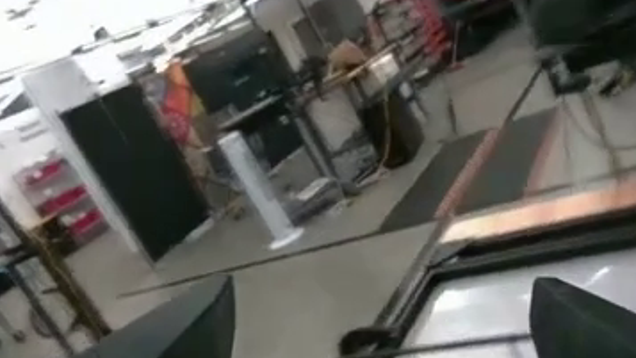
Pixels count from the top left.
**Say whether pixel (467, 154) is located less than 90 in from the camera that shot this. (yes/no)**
No

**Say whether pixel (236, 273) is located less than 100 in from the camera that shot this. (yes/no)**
No

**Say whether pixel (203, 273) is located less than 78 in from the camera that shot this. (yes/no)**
No

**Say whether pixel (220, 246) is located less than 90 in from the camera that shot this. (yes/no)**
No

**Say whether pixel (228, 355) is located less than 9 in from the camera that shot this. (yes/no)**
Yes

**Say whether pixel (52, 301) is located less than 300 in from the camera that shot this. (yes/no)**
Yes

